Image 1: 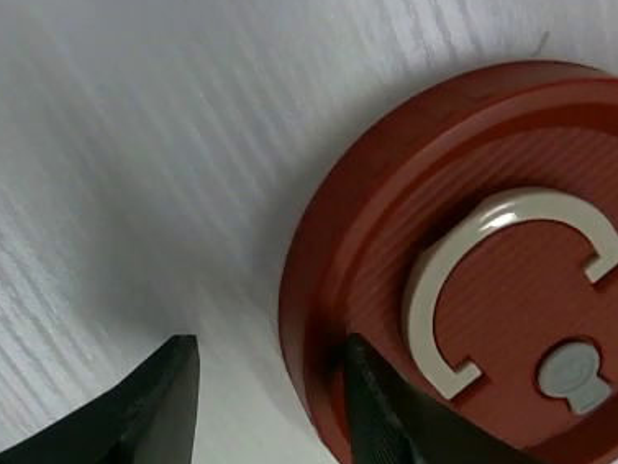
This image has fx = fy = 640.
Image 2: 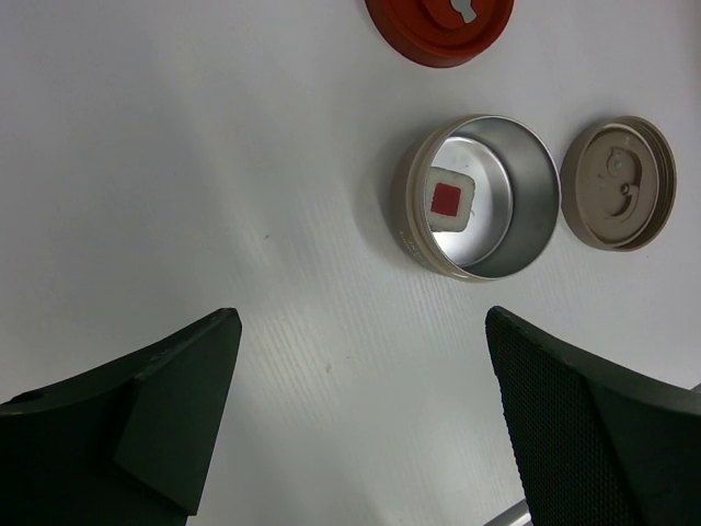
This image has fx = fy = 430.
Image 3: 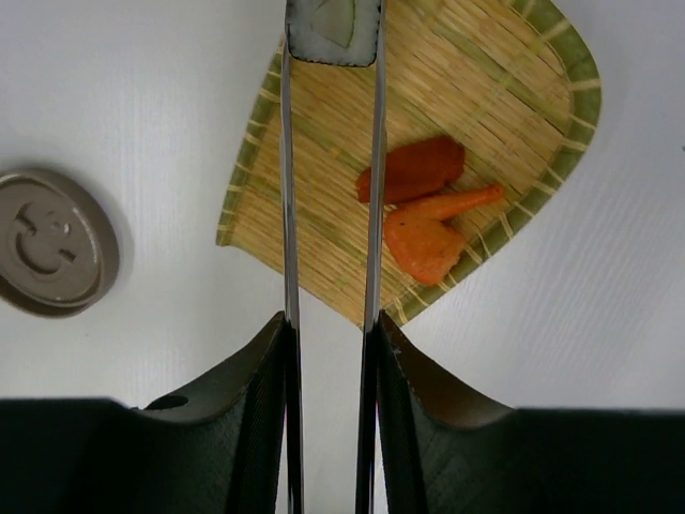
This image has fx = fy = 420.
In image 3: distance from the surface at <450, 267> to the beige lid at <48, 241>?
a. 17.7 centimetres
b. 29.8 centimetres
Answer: b
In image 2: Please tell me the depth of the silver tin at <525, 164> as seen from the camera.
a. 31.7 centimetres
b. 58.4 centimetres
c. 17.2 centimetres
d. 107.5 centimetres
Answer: a
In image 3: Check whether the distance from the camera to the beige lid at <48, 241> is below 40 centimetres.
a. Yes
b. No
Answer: a
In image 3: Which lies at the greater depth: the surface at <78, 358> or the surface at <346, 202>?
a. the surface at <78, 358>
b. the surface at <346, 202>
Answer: a
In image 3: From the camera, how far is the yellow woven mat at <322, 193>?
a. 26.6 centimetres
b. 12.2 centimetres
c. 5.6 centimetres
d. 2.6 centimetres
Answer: a
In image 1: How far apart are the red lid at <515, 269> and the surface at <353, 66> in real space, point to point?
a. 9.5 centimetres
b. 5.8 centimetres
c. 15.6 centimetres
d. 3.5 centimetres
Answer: b
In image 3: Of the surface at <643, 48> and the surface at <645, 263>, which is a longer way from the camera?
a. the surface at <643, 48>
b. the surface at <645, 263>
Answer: b
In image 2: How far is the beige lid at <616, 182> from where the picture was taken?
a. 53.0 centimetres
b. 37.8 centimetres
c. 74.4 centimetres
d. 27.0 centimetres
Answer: b
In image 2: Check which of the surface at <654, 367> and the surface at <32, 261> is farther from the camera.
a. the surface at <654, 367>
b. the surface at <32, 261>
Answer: a
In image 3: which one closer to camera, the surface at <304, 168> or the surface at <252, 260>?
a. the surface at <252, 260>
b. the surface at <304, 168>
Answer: b
